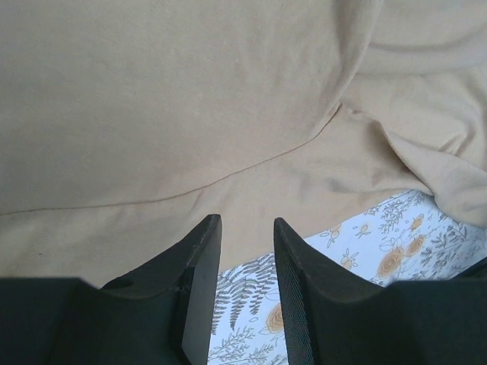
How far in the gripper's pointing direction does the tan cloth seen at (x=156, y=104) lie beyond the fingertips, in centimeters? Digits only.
4.7

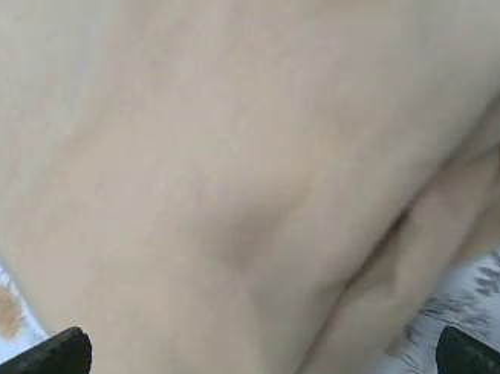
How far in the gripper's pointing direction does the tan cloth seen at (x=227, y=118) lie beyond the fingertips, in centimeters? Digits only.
7.4

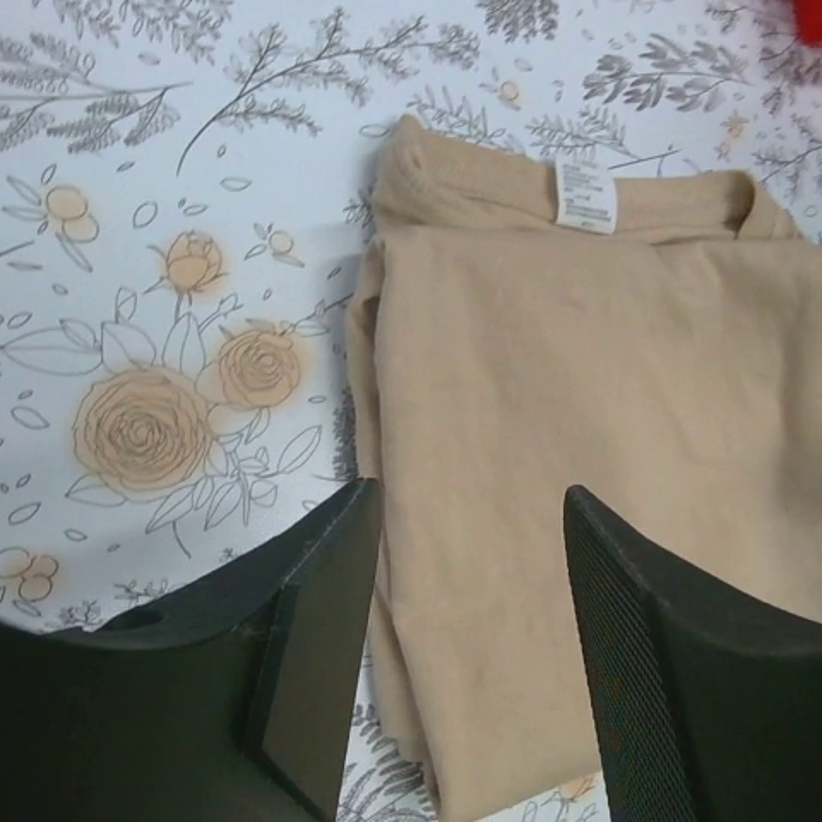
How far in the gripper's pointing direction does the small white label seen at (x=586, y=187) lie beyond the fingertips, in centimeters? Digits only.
17.2

